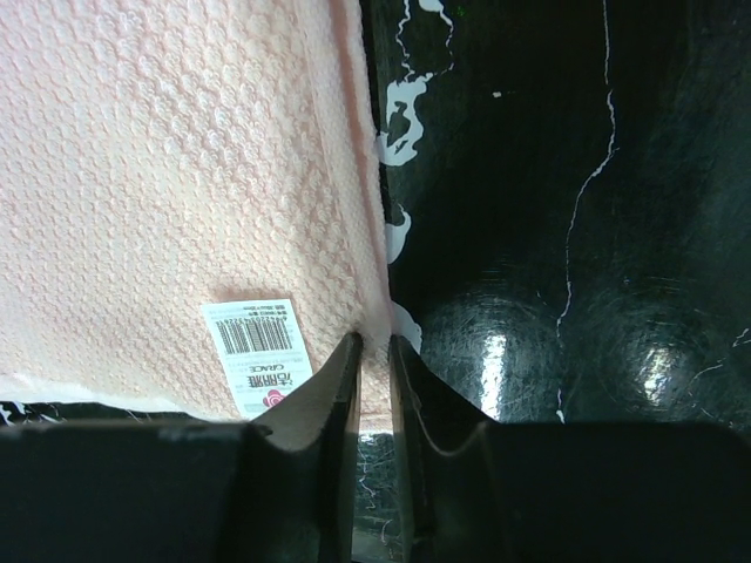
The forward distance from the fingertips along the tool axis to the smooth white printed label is 1 centimetre.
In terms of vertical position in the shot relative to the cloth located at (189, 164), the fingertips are further down.
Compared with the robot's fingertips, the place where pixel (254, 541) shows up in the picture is lower.
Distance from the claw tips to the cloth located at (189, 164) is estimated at 8 centimetres.
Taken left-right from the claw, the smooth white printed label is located 4 centimetres to the left.
